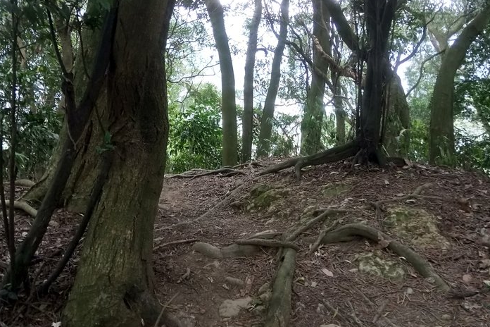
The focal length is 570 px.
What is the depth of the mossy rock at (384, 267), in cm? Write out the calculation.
Opposite edges: (355, 261), (406, 272)
Real size ~ 41.7 cm
Size in the image = sqrt((406 - 355)**2 + (272 - 261)**2) = 52 px
Depth = focal length * real size / size in the image = 570 * 41.7 / 52 = 457.1 cm
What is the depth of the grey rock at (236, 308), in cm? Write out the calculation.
Opposite edges: (218, 310), (250, 306)
Real size ~ 22.7 cm
Size in the image = sqrt((250 - 218)**2 + (310 - 306)**2) = 32 px
Depth = focal length * real size / size in the image = 570 * 22.7 / 32 = 404.3 cm
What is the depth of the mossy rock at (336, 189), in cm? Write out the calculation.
Opposite edges: (322, 192), (351, 188)
Real size ~ 31.7 cm
Size in the image = sqrt((351 - 322)**2 + (192 - 188)**2) = 29 px
Depth = focal length * real size / size in the image = 570 * 31.7 / 29 = 623.1 cm
